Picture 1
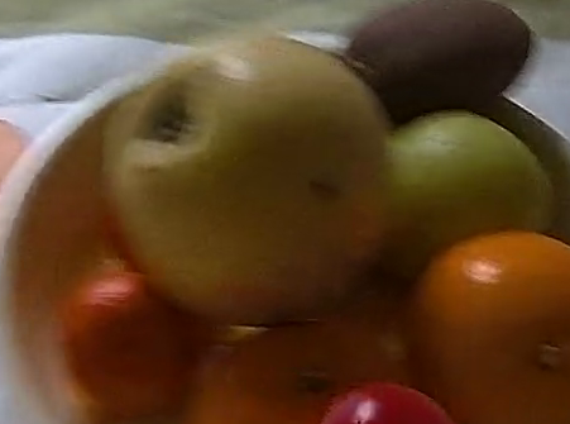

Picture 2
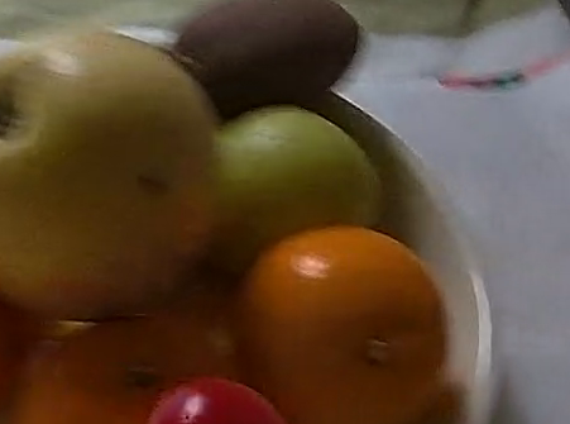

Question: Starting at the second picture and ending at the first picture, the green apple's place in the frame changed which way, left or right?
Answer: right

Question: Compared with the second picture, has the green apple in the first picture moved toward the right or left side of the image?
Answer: right

